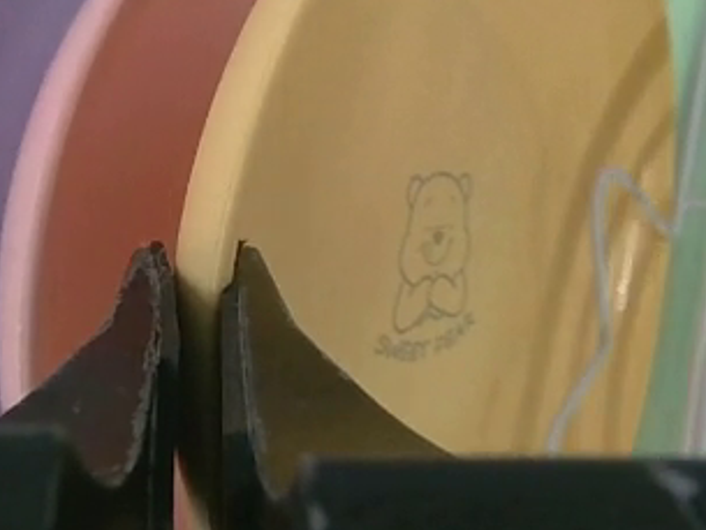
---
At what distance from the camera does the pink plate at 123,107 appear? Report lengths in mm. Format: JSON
{"estimate_mm": 160}
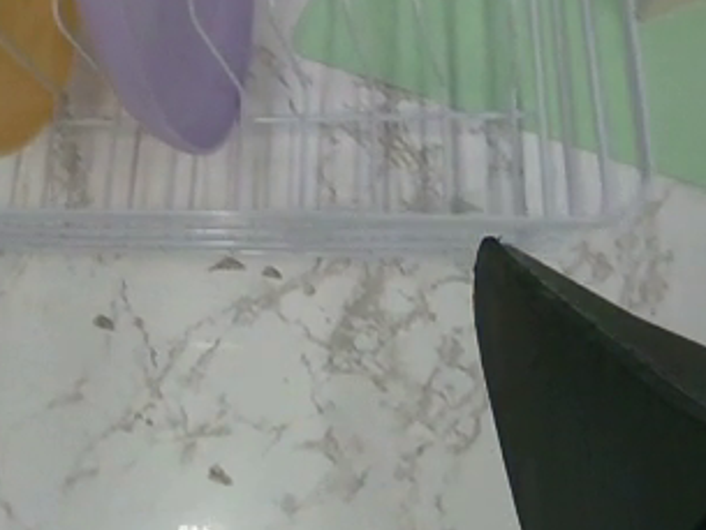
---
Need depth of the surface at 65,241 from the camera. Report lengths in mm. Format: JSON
{"estimate_mm": 417}
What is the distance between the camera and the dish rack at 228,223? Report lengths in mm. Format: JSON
{"estimate_mm": 417}
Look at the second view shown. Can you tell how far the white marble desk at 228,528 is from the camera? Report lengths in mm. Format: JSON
{"estimate_mm": 382}
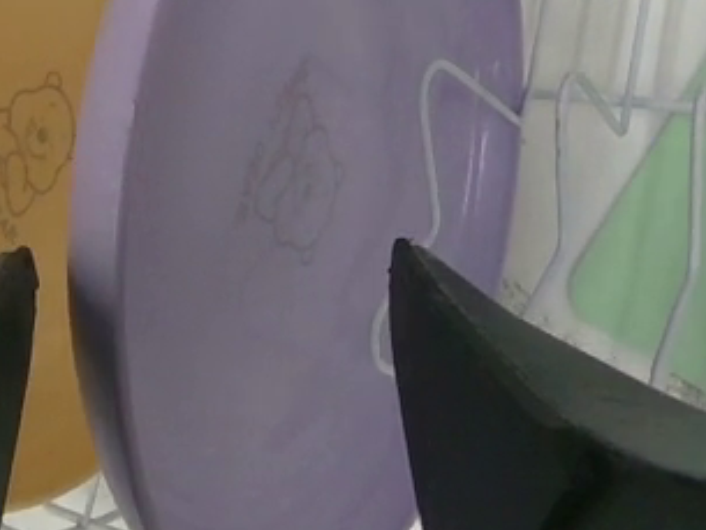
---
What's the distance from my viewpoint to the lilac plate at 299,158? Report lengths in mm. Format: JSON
{"estimate_mm": 189}
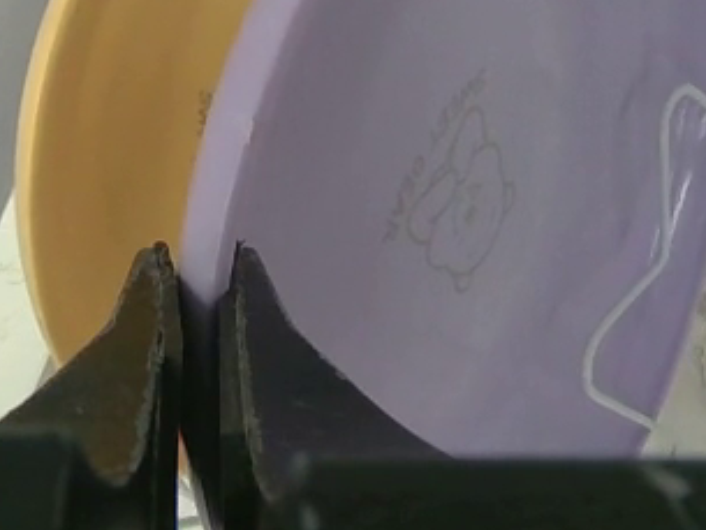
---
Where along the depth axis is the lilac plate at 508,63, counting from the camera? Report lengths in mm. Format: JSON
{"estimate_mm": 187}
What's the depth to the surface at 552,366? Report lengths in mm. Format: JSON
{"estimate_mm": 226}
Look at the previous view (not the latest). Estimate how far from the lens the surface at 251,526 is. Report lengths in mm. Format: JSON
{"estimate_mm": 181}
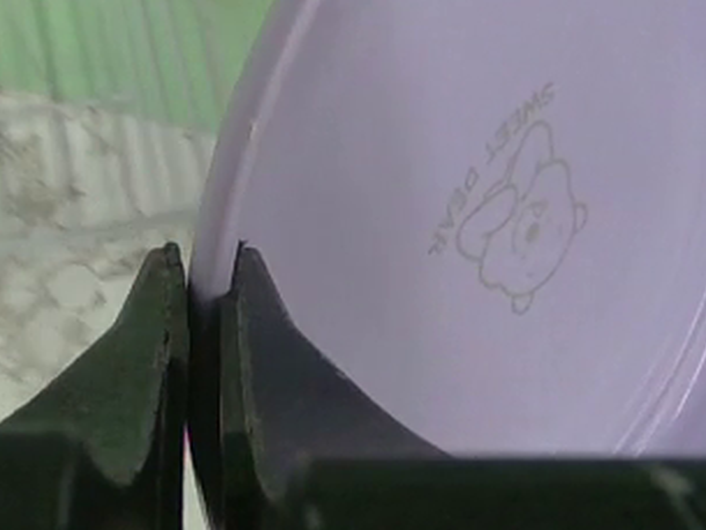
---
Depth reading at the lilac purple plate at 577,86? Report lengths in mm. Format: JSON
{"estimate_mm": 196}
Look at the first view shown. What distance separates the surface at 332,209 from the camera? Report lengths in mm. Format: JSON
{"estimate_mm": 161}
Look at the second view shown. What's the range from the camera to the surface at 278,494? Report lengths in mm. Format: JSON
{"estimate_mm": 385}
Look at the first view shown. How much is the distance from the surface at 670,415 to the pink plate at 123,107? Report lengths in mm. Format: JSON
{"estimate_mm": 206}
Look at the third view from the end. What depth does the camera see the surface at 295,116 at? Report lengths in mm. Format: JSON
{"estimate_mm": 185}
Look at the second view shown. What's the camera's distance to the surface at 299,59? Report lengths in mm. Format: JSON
{"estimate_mm": 440}
